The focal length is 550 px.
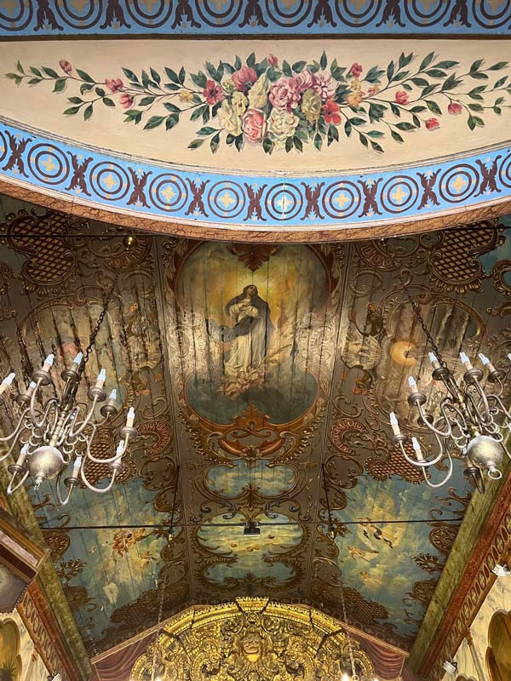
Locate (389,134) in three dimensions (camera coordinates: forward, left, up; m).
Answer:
(4.59, -1.12, 1.72)

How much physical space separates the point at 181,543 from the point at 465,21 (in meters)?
7.68

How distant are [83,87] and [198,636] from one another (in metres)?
9.13

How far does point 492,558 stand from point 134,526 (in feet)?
14.1

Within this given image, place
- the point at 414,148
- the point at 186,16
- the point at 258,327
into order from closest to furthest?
1. the point at 186,16
2. the point at 414,148
3. the point at 258,327

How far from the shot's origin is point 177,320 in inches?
236

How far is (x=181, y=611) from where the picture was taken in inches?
397

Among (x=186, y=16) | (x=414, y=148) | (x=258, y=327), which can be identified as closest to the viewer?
(x=186, y=16)

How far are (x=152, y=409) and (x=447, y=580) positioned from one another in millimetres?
4783

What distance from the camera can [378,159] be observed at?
4707 millimetres

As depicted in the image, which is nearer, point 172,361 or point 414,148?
point 414,148

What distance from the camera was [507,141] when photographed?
444cm

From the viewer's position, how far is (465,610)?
7.38 meters

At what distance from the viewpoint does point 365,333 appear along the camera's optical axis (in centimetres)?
607

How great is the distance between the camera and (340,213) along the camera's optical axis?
4.73 metres

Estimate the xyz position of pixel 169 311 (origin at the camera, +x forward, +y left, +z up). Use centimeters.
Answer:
(592, 92, 32)

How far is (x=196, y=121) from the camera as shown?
454cm

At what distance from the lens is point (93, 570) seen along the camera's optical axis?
7.99 meters

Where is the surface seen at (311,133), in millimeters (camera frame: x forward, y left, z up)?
(4637, -470, 1749)

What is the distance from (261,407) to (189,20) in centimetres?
439

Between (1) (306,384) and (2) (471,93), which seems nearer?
(2) (471,93)

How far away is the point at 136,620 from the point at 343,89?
29.7 ft

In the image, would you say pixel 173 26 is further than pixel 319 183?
No
